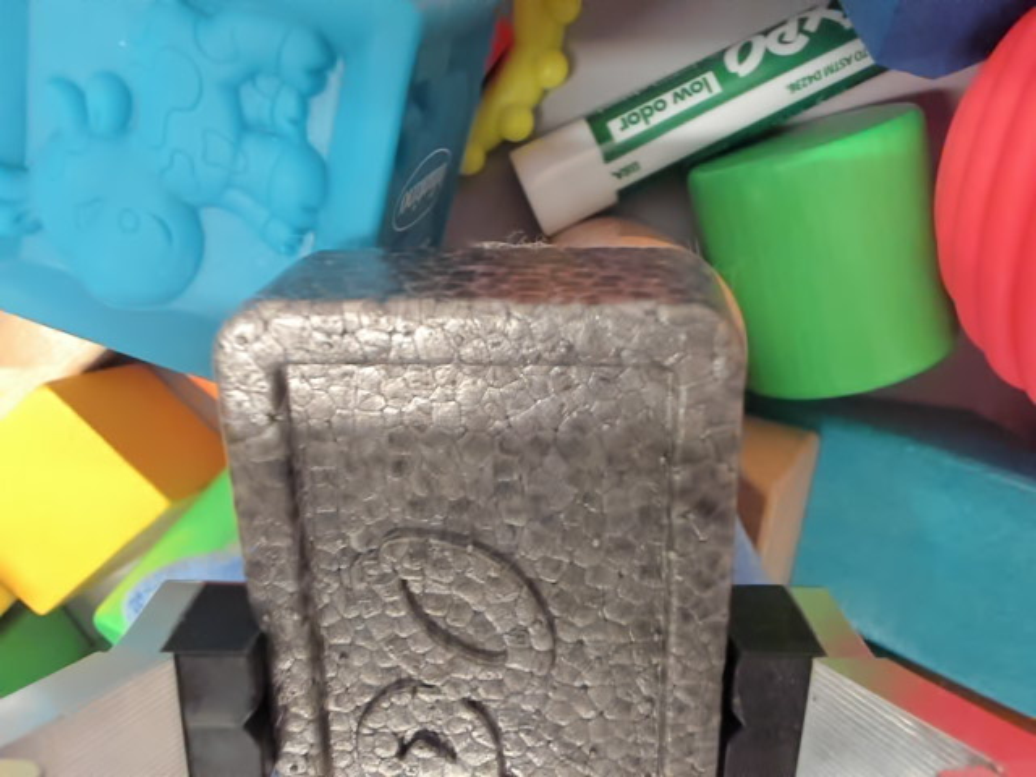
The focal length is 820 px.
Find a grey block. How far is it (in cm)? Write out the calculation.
Position in the image: (483, 441)
Endpoints: (238, 511), (734, 511)
Apparent size = 734 - 238 = 496 px
Real size ≈ 5.1 cm
Distance from the camera = focal length · real size / apparent size = 820 · 5.1 / 496 = 8.4 cm
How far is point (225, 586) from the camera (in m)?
0.10
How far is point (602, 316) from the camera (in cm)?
7.7
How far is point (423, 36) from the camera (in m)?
0.09
